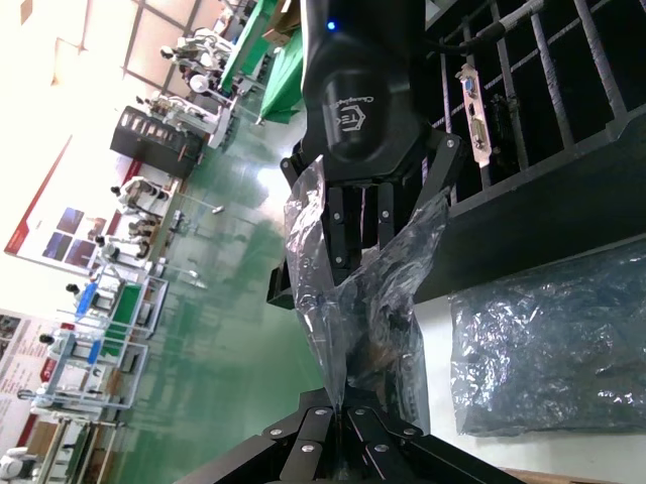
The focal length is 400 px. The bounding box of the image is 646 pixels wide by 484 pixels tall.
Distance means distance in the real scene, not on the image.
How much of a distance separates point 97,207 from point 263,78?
4221 millimetres

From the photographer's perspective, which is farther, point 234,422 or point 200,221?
point 200,221

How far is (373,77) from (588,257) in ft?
0.957

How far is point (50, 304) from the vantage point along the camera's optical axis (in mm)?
6585

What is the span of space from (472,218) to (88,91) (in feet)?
30.455

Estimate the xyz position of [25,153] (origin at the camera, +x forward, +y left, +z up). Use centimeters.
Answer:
(696.7, 524.1, 153.8)

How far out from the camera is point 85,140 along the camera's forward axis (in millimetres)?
7507

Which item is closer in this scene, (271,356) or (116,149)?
(271,356)

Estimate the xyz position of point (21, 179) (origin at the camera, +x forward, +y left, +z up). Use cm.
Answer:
(684.2, 521.7, 105.2)

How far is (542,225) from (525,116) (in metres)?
0.114

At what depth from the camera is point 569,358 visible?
1.184ft

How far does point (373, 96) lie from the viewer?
0.242 meters

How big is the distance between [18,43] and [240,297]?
635.0 cm

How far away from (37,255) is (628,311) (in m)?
8.143

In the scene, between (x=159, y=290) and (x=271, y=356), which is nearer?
(x=271, y=356)

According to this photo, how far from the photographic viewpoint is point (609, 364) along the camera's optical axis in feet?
1.095

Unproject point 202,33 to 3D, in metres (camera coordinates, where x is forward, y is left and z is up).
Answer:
(5.631, 1.691, 2.960)

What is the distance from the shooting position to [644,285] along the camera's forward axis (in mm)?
334

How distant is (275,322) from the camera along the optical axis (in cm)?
280.3

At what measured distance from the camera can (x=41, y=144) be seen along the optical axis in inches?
281.01

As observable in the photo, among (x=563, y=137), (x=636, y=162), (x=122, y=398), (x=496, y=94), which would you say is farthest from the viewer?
(x=122, y=398)

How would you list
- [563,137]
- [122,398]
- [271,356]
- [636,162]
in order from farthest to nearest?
1. [122,398]
2. [271,356]
3. [563,137]
4. [636,162]

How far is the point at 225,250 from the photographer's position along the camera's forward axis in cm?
450.8
